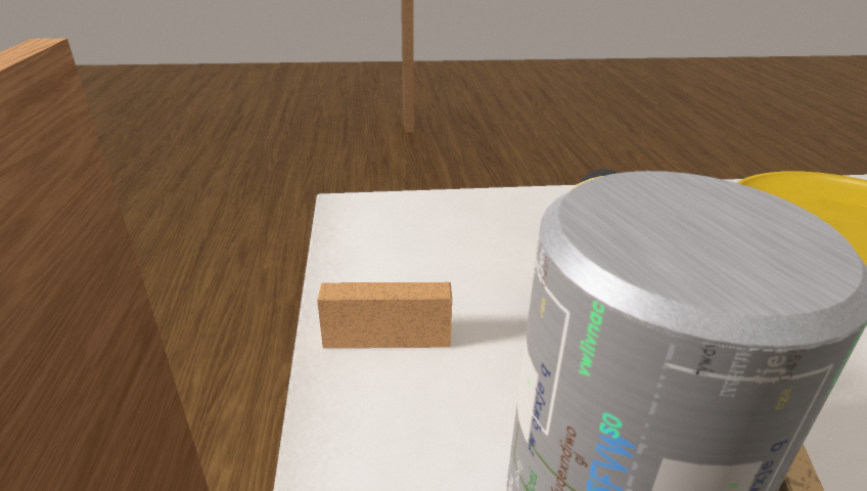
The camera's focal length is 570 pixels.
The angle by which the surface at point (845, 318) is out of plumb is 45 degrees.
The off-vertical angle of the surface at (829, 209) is 90 degrees.
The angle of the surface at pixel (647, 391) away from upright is 0 degrees.
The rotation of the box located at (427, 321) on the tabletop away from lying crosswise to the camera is 2 degrees.
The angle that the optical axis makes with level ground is 32 degrees.
